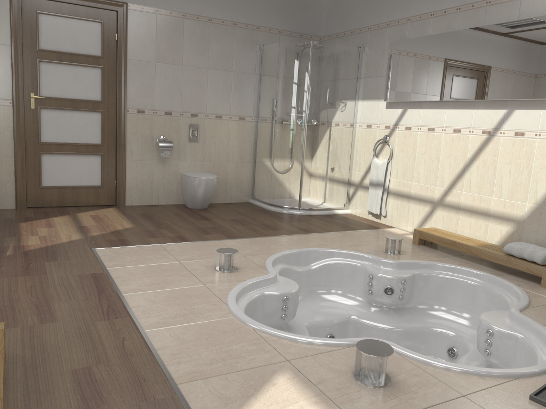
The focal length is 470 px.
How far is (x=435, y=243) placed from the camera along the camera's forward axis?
171 inches

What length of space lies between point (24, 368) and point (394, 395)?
56.3 inches

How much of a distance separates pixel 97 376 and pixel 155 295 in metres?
0.87

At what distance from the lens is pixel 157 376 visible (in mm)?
1839

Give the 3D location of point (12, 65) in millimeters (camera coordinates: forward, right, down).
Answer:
(4485, -2471, -1323)

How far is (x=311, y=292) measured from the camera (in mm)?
3797

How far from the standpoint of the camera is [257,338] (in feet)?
7.27

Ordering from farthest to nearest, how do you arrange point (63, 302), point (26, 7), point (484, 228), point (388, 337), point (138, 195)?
1. point (138, 195)
2. point (26, 7)
3. point (484, 228)
4. point (388, 337)
5. point (63, 302)

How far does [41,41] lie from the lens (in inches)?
181

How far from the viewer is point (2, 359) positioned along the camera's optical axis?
64.1 inches

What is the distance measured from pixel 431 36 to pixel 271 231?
2.34 meters

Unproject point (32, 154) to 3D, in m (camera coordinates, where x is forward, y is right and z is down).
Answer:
(4.73, -2.41, -0.50)

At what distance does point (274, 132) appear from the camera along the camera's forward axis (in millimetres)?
5442

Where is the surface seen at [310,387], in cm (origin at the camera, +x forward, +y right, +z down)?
(183, 15, 71)

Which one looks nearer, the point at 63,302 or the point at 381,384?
the point at 381,384

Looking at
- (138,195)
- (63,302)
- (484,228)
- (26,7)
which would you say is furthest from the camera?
(138,195)

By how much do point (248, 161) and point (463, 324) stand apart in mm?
3266

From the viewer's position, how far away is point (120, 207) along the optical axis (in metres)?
5.10

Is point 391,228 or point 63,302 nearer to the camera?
point 63,302

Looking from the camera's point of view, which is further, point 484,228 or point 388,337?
point 484,228

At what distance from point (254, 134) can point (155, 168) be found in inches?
50.9

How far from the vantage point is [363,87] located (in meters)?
5.37

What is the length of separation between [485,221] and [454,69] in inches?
53.7
